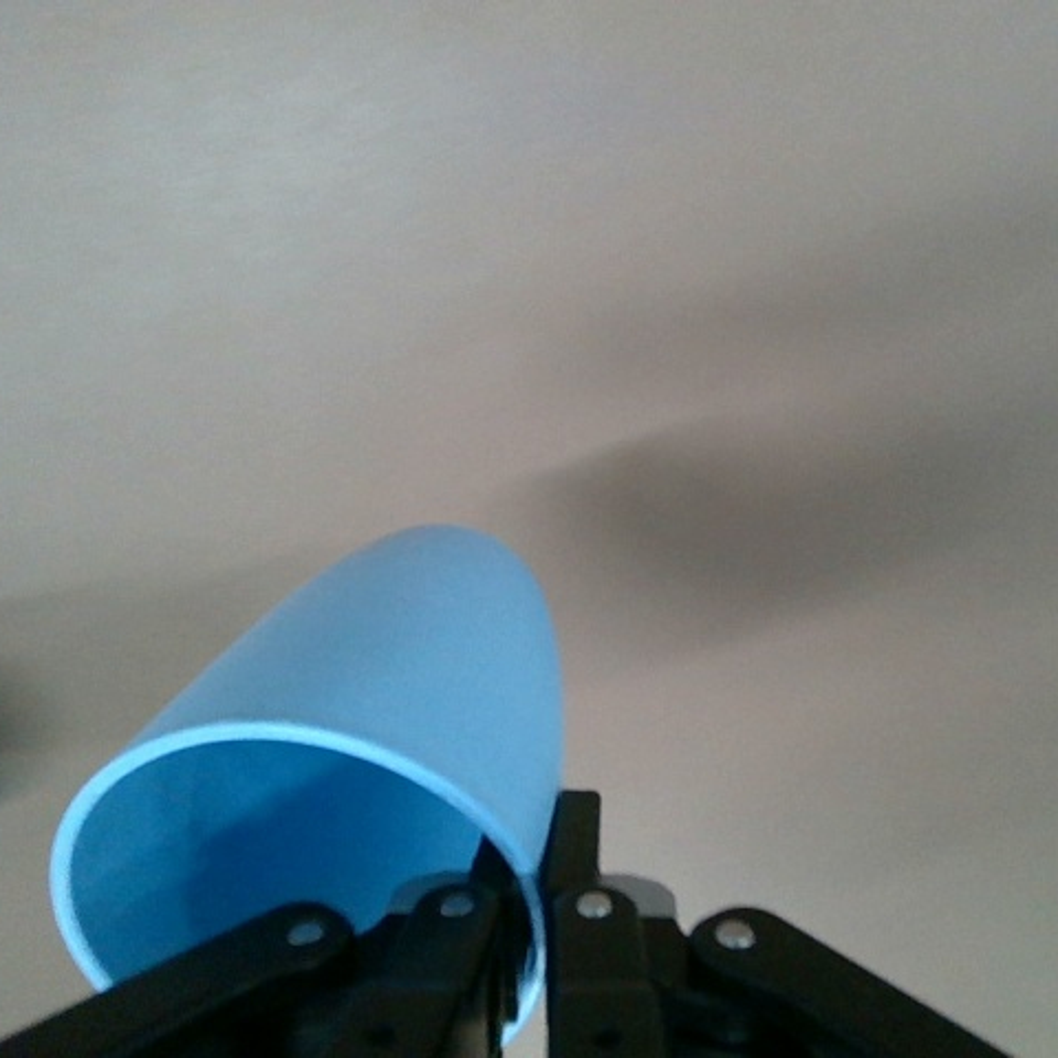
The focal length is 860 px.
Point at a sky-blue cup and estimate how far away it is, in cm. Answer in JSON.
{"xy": [373, 732], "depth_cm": 11.6}
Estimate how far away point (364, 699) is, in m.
0.122
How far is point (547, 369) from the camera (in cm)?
31.6
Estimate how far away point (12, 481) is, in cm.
32.8
